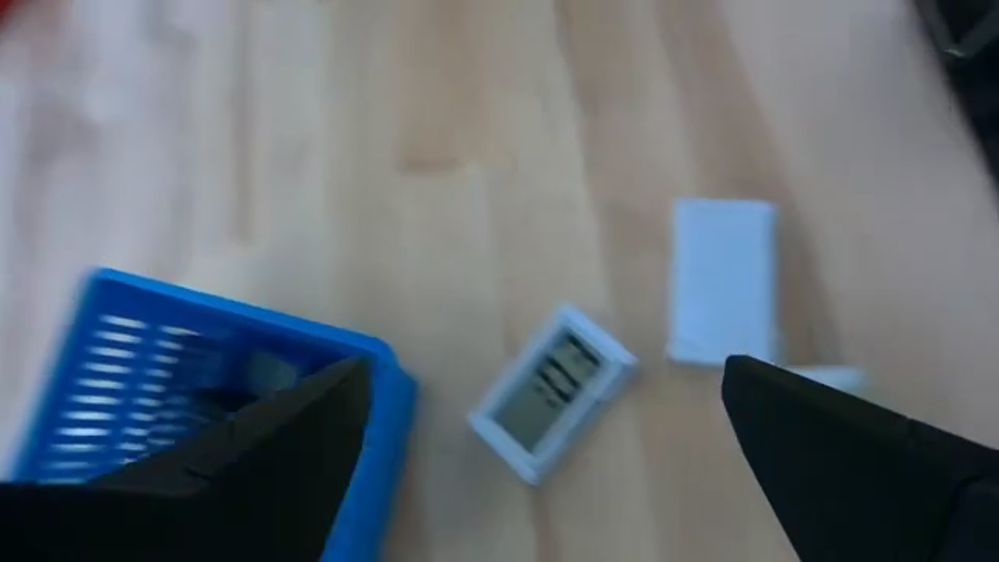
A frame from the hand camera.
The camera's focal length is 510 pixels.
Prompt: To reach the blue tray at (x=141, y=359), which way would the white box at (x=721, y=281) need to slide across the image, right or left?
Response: left

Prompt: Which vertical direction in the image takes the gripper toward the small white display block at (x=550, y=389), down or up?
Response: down

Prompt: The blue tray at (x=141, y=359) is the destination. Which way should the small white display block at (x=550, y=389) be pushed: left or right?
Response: left

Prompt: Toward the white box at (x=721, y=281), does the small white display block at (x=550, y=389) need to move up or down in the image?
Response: up

